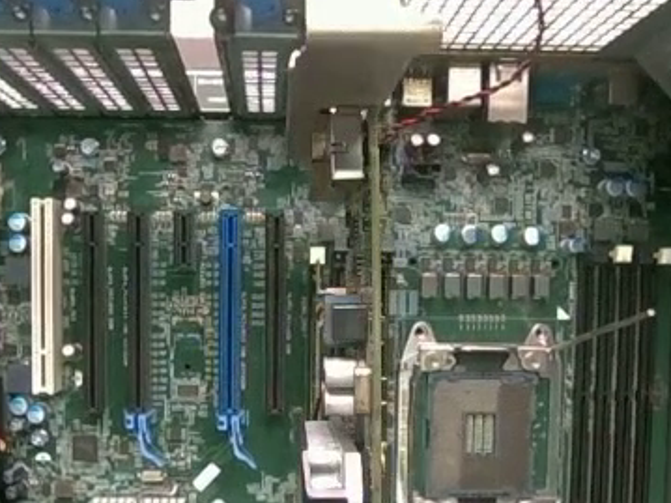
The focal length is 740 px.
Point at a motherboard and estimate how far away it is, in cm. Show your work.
Location: (171, 272)
Edge pixels: (2, 379), (668, 346)
Span in pixels = sqrt((668 - 2)**2 + (379 - 346)**2) = 667 px
True span ~ 30.7 cm
Distance = focal length * true span / span in pixels = 740 * 30.7 / 667 = 34.1 cm
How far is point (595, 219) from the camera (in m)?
0.339
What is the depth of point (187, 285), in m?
0.334
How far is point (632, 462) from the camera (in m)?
0.345
